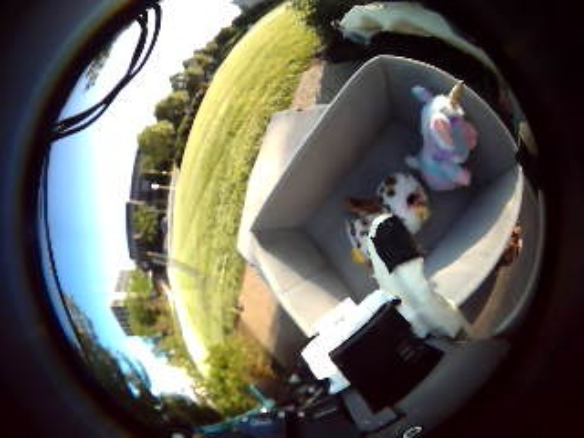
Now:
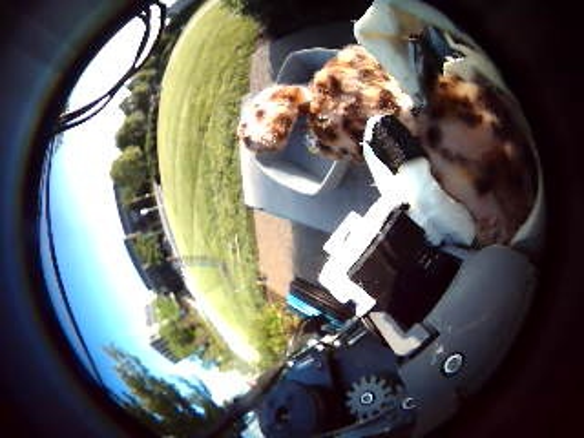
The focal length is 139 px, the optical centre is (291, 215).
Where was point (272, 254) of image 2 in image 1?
[257, 292]
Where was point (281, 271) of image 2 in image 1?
[261, 311]
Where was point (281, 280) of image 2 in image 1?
[258, 319]
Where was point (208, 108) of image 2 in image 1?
[244, 115]
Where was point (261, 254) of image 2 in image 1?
[247, 286]
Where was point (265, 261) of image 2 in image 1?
[247, 294]
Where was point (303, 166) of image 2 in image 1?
[328, 255]
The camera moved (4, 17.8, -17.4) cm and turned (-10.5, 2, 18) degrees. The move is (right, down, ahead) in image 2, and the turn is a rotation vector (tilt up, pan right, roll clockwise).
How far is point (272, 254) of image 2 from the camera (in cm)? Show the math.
In image 1: (257, 292)
Lens distortion: too large to triangulate
Estimated depth ≈ 171.5 cm
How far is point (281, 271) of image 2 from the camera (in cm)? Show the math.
In image 1: (261, 311)
Lens distortion: too large to triangulate
Estimated depth ≈ 170.6 cm
